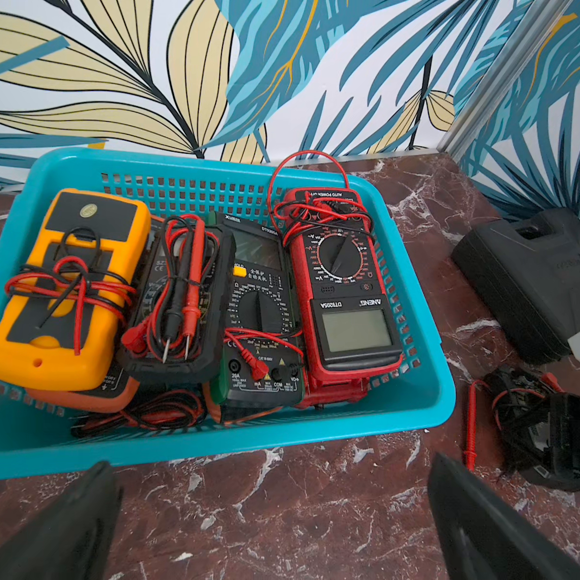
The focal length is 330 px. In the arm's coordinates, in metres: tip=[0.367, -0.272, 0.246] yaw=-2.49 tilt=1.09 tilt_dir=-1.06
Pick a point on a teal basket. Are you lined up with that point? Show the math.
Teal basket: pixel (194, 442)
Where the gripper would land if it went straight down: (207, 509)
Gap right in the image ≈ -0.021 m
Gap up in the image ≈ 0.030 m
Image right, in the arm's axes = (cos(yaw), sin(yaw)) = (cos(-2.49), sin(-2.49)) = (-0.795, -0.606)
Image up, in the arm's axes = (-sin(yaw), cos(yaw)) = (0.606, -0.795)
Move = gap right × image right + gap up × image up = -0.021 × (-0.795, -0.606) + 0.030 × (0.606, -0.795) = (0.035, -0.011) m
Target = tip + move = (0.367, -0.272) + (0.035, -0.011) = (0.402, -0.283) m
Length of the move = √(0.035² + (-0.011)²) = 0.037 m
Lined up (within 0.02 m)? 0.037 ≥ 0.02, so no
